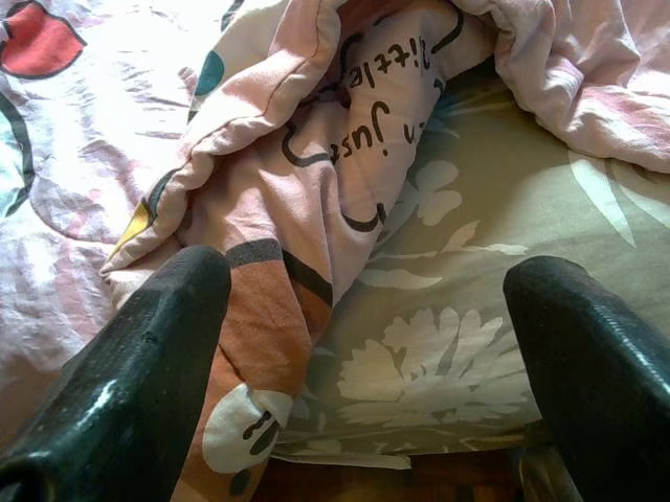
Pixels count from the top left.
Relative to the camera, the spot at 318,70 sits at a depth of 19.8 centimeters.
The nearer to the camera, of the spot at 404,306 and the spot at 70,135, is the spot at 404,306.
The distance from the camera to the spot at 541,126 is 23.7 centimeters.
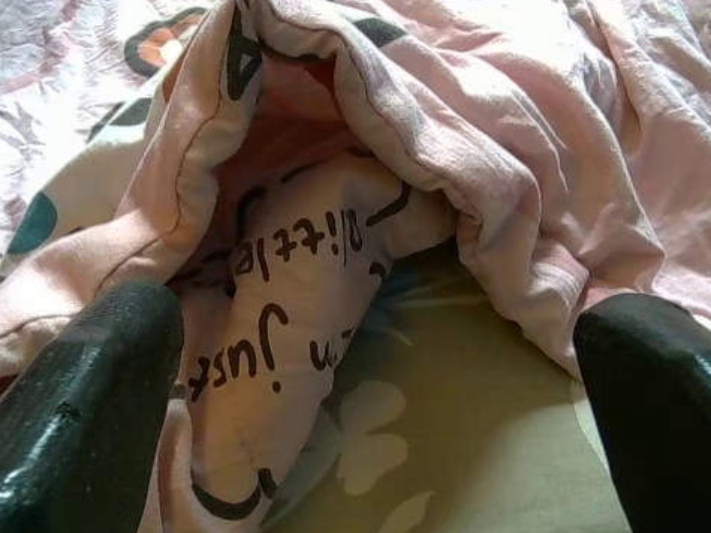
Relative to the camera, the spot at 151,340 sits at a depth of 8.5 centimeters.
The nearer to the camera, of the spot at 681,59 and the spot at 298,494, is the spot at 298,494.
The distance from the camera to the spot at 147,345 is 8.3 centimeters.
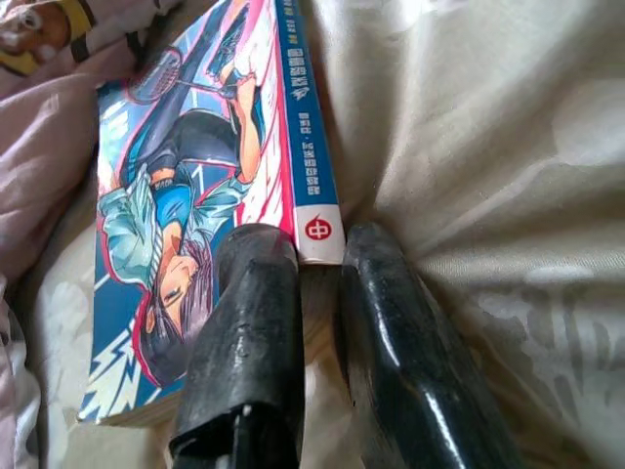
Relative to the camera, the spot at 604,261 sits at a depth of 7.3 centimeters.
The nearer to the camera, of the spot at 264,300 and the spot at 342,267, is the spot at 264,300.
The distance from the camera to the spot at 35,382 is 20.9 centimeters.
